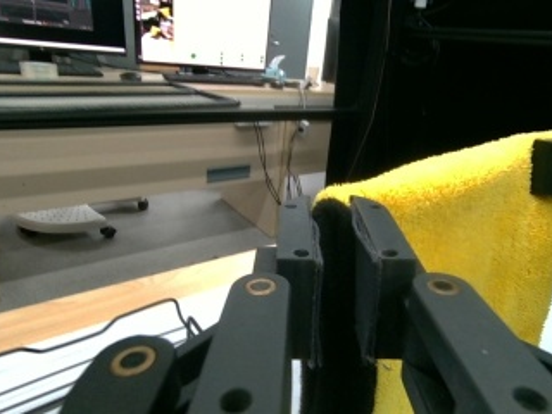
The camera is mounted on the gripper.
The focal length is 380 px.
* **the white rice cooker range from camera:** no white rice cooker in this image
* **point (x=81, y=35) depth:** 1.5 metres
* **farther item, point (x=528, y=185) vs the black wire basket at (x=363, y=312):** black wire basket not found
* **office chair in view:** yes
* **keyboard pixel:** (x=211, y=78)
